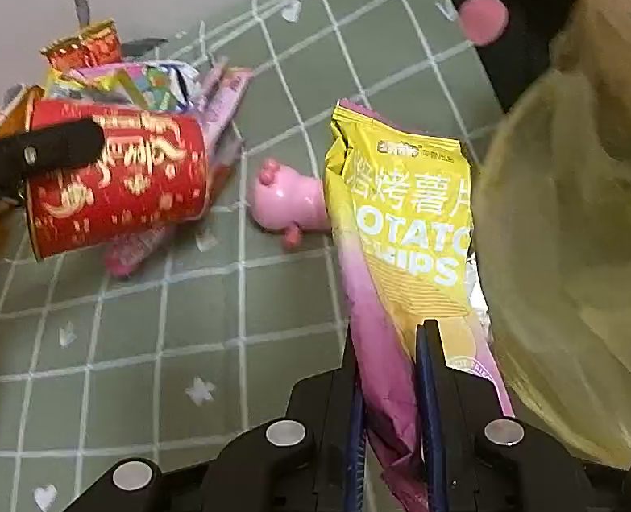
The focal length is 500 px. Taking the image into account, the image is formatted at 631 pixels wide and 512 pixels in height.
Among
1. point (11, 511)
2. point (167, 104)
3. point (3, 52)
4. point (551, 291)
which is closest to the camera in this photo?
point (551, 291)

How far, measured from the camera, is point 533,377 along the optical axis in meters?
0.152

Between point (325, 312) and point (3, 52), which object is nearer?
point (325, 312)

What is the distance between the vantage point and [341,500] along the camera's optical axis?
0.071m

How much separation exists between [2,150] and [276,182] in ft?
0.489

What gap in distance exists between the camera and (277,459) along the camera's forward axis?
0.246 feet

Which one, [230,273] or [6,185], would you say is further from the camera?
[230,273]

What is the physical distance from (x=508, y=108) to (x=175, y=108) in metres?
0.223

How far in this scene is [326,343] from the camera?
0.769 feet

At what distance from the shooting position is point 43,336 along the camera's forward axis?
27.7cm

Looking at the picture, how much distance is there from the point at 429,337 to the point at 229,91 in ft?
0.885

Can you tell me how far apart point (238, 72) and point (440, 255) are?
0.251 metres

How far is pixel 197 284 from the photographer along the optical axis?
0.903 feet

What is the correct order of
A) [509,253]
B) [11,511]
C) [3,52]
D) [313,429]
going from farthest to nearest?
[3,52]
[11,511]
[509,253]
[313,429]

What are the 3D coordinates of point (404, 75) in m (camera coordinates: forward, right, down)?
(0.280, 0.052, -0.107)

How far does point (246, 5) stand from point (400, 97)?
159 mm

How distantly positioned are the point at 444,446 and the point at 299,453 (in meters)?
0.024

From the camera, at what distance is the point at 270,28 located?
0.317 m

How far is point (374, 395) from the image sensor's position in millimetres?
105

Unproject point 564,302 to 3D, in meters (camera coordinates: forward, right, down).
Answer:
(0.154, 0.084, 0.017)

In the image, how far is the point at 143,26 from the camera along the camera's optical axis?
1.246 feet

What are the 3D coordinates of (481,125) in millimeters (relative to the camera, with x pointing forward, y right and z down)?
(268, 94, -75)

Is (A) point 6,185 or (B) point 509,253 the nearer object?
(A) point 6,185
